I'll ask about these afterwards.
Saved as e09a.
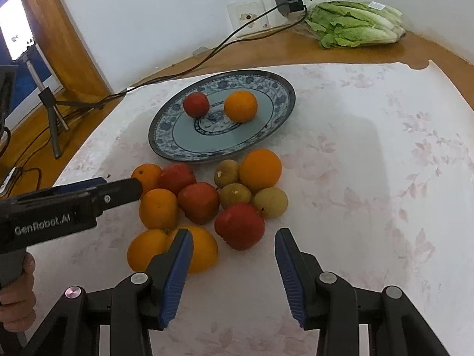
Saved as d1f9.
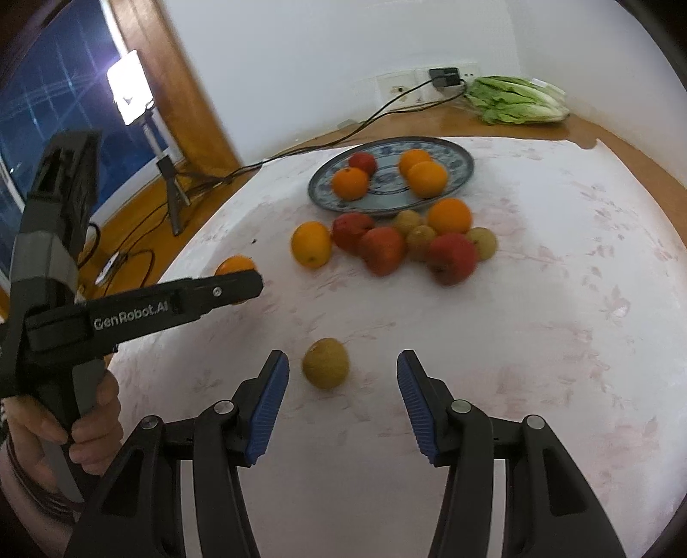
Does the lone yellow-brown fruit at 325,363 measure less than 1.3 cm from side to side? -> no
